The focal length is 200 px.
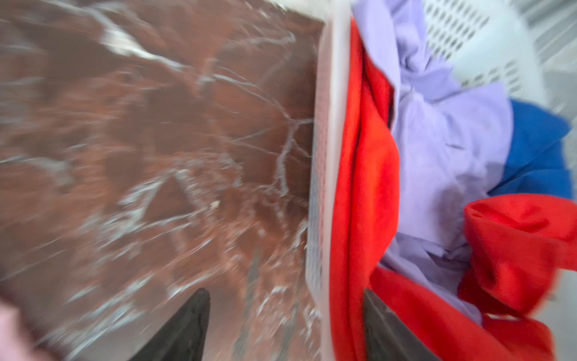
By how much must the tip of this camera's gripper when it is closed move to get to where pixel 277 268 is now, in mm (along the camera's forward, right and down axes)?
(108, -3, 30)

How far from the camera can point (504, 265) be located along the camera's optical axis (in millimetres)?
154

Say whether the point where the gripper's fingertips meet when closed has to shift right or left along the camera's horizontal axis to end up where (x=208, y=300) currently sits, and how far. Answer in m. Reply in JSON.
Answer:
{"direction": "left", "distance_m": 0.034}

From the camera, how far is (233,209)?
19.8cm

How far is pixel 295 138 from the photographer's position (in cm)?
23.3

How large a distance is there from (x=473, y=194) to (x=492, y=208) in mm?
46

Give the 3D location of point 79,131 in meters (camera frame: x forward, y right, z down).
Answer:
(0.169, -0.168, -0.040)

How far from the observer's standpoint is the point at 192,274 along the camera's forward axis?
177 mm

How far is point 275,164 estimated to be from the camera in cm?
22.0

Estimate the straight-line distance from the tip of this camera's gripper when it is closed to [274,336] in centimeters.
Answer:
12.8

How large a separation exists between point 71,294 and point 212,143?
15.2 centimetres

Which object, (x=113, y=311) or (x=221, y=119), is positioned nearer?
(x=113, y=311)

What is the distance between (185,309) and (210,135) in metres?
0.156

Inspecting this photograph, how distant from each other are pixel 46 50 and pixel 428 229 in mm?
383

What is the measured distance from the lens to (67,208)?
0.158 metres

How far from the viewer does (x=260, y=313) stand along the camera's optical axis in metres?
0.190

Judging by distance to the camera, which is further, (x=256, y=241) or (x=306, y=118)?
(x=306, y=118)

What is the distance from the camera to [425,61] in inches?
9.34

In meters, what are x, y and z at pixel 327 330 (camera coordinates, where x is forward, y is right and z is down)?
(0.106, 0.024, 0.073)

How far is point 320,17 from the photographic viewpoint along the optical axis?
278 mm

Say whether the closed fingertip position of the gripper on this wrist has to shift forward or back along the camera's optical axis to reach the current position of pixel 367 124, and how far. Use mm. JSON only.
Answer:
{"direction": "forward", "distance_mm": 34}

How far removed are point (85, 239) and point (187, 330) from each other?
145mm

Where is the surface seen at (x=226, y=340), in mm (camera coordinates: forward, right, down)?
(177, -48, 129)

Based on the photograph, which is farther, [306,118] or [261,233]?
[306,118]

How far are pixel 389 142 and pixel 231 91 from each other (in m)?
0.166
